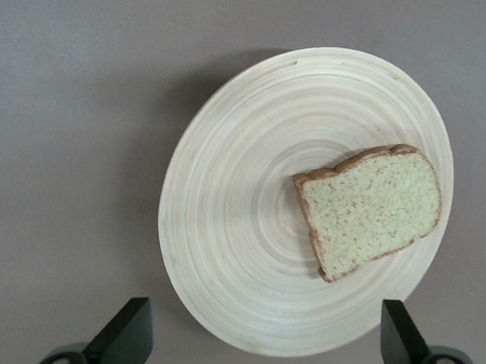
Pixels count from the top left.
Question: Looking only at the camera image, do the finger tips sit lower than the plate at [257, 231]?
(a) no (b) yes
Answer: b

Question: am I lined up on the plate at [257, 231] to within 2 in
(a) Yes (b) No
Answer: a

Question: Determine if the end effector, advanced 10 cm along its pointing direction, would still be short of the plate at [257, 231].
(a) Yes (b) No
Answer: a

